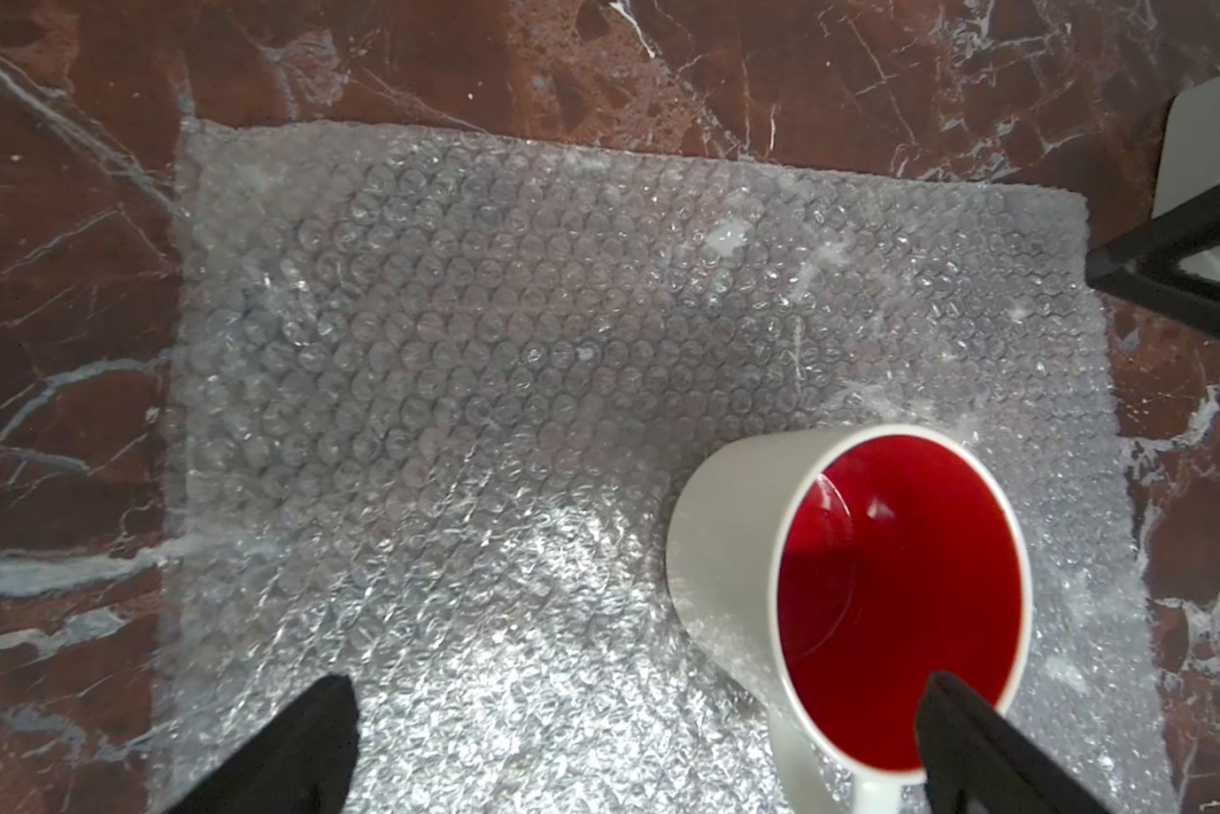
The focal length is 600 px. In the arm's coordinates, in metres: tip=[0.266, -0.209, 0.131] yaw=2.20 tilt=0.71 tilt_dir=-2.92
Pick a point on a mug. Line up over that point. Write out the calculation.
Mug: at (725, 558)
Where the gripper would land: (523, 580)
Error right in the image: about 0.051 m
Error up in the image: about 0.011 m
Image right, in the arm's axes = (cos(yaw), sin(yaw)) = (cos(2.20), sin(2.20)) = (-0.589, 0.808)
Image up, in the arm's axes = (-sin(yaw), cos(yaw)) = (-0.808, -0.589)
Move = error right * image right + error up * image up = 0.051 * (-0.589, 0.808) + 0.011 * (-0.808, -0.589) = (-0.039, 0.035) m
Goal = tip + move = (0.266, -0.209) + (-0.039, 0.035) = (0.227, -0.174) m
Length of the move = sqrt((-0.039)^2 + 0.035^2) = 0.052 m
Lined up before the move (within 0.02 m)? 0.052 >= 0.02, so no
